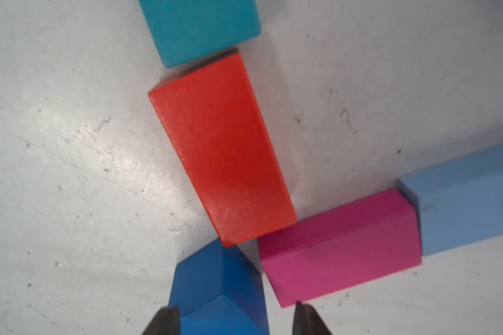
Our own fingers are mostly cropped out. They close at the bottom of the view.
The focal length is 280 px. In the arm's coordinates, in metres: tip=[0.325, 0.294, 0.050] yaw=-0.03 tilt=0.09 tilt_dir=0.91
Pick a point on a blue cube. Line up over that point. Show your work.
Blue cube: pixel (217, 302)
Spot straight below the gripper: (239, 304)
Error right in the picture: about -0.008 m
Error up in the picture: about 0.003 m
Picture right, in the arm's axes = (cos(yaw), sin(yaw)) = (cos(-0.03), sin(-0.03)) = (1.000, -0.030)
Picture up, in the arm's axes = (-sin(yaw), cos(yaw)) = (0.030, 1.000)
Move = error right * picture right + error up * picture up = -0.008 * (1.000, -0.030) + 0.003 * (0.030, 1.000) = (-0.008, 0.003) m
New position = tip + move = (0.325, 0.294) + (-0.008, 0.003) = (0.317, 0.297) m
Length of the move = sqrt((-0.008)^2 + 0.003^2) = 0.009 m
Lined up already (within 0.02 m)? 0.009 < 0.02, so yes
